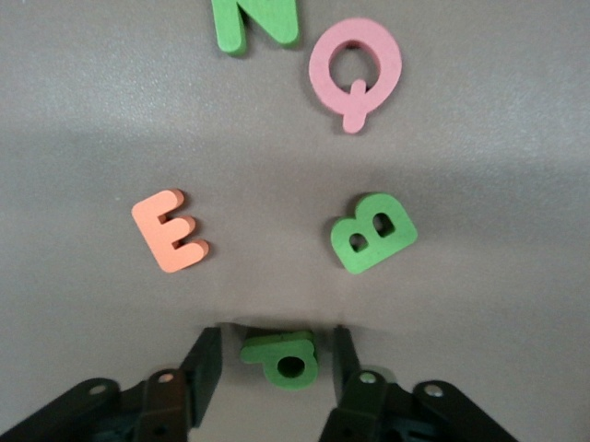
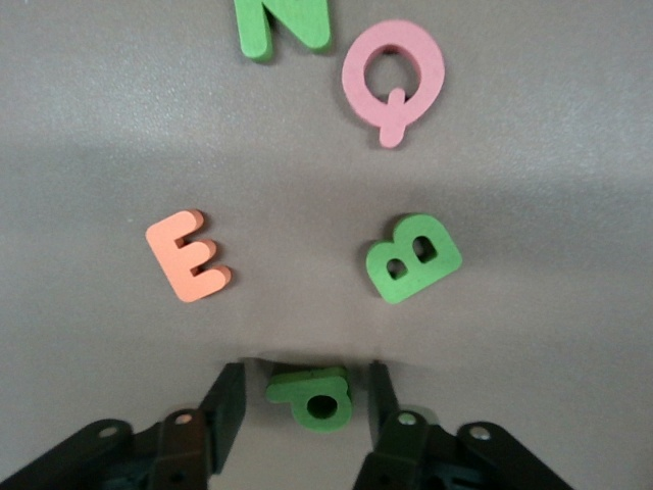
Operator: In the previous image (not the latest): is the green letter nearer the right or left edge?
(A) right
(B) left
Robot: (A) right
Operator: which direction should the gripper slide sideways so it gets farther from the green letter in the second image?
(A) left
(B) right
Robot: (A) left
